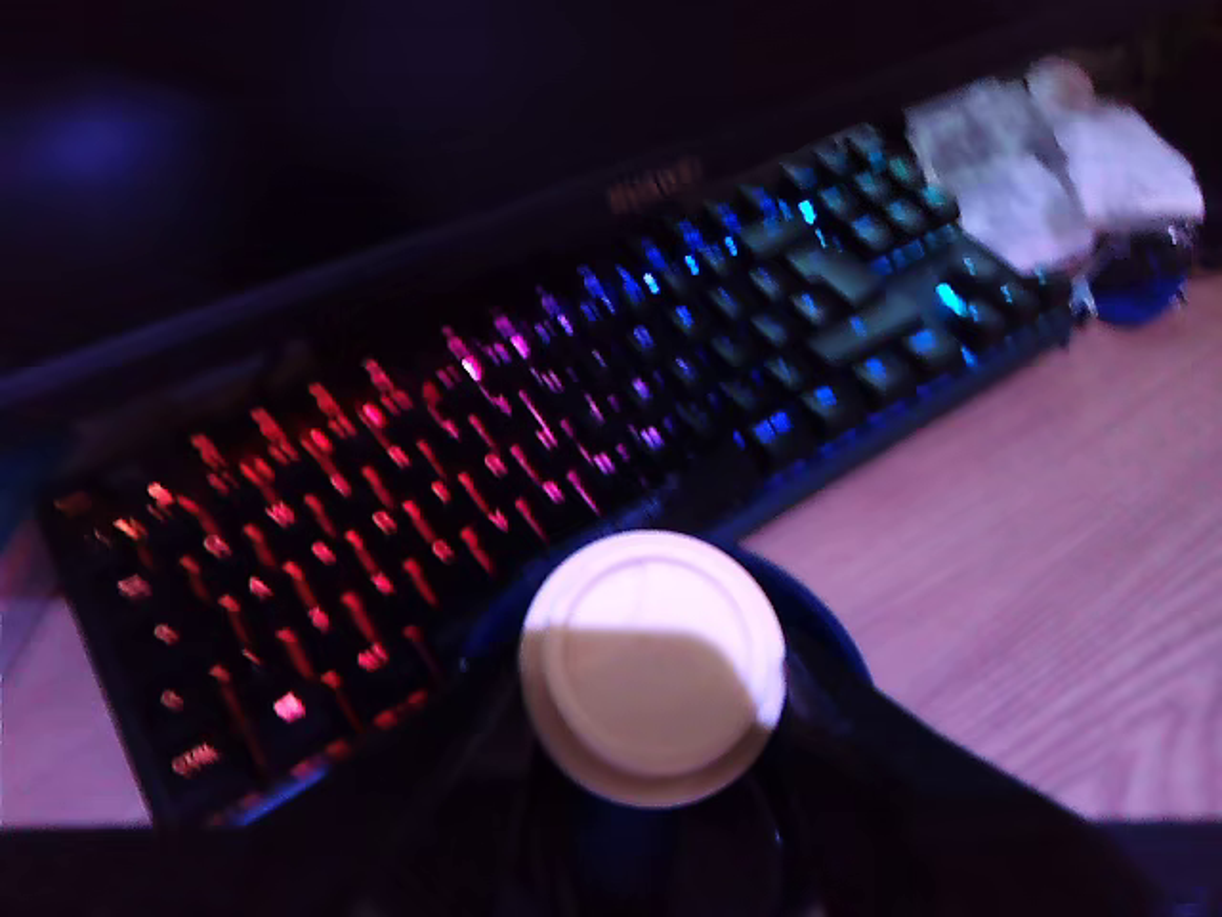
The width of the cream capsule at column 653, row 661 is 3.6 centimeters.
Relative to the camera, the cream capsule at column 653, row 661 sits at a depth of 11.5 centimeters.
